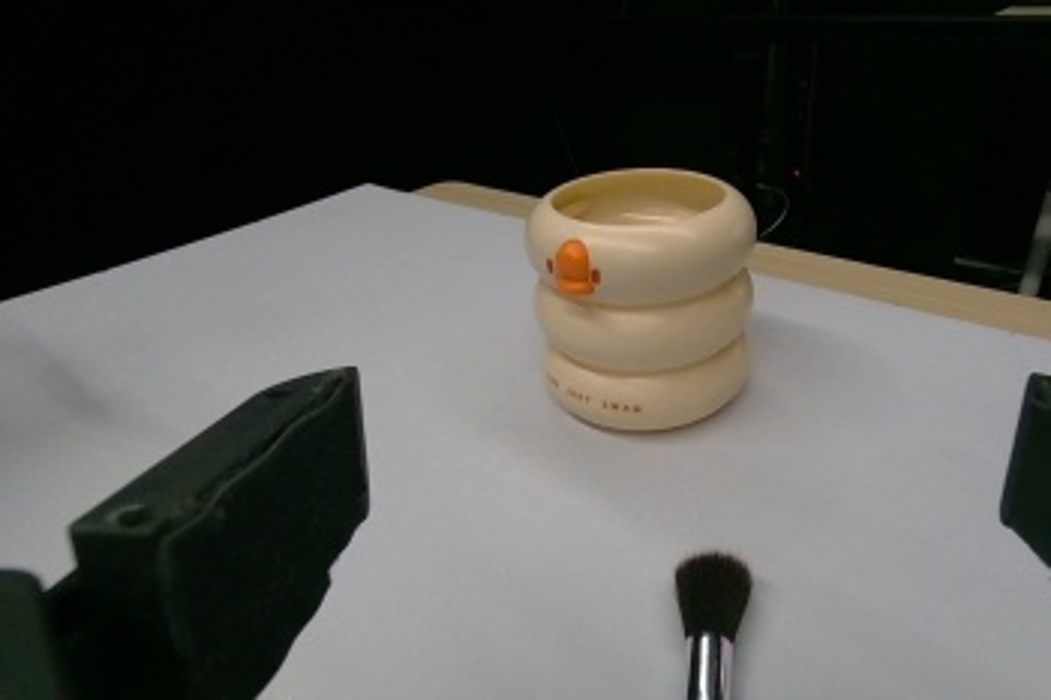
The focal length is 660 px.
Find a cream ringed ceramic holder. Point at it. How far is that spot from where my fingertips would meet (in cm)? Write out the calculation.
Where the fingertips would meet: pixel (669, 377), depth ≈ 11.2 cm
Cream ringed ceramic holder: pixel (638, 232), depth ≈ 25.7 cm
Forward = object depth - fingertip depth = 25.7 - 11.2 = 14.5 cm
Right of the fingertips ≈ -0.1 cm
Down from the fingertips ≈ -4.8 cm
Total distance = √(forward² + right² + down²) = √(14.5² + (-0.1)² + (-4.8)²) = 15.3 cm
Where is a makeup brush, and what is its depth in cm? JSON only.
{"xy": [713, 575], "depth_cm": 21.0}
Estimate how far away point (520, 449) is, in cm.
29.5
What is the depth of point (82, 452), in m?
0.317
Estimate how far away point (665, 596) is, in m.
0.221
